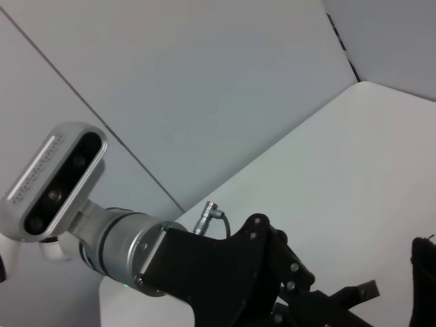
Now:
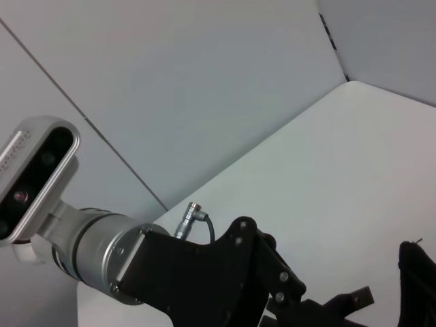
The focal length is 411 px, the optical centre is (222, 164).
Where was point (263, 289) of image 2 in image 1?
[276, 279]
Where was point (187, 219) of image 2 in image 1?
[205, 216]
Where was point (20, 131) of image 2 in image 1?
[53, 136]
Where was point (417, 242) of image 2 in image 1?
[429, 238]
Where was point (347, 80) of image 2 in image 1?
[358, 80]
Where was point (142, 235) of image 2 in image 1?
[164, 231]
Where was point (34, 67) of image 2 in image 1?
[57, 75]
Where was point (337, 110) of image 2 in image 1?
[349, 112]
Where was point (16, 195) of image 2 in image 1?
[51, 194]
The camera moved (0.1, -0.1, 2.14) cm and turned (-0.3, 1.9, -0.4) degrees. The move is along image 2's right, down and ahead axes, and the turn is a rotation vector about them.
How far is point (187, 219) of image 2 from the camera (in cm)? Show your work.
In image 1: (205, 216)
Lens distortion: small
With the camera's turn undone = (205, 216) rotated by (0.3, -1.9, 0.4) degrees = (191, 214)
Disparity in y = 214 - 219 = -5 px, too small to triangulate
Depth ≈ 28.2 cm
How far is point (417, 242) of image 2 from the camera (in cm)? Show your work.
In image 1: (429, 238)
Lens distortion: small
With the camera's turn undone = (429, 238) rotated by (0.3, -1.9, 0.4) degrees = (412, 236)
Disparity in y = 236 - 242 = -6 px, too small to triangulate
Depth ≈ 42.8 cm
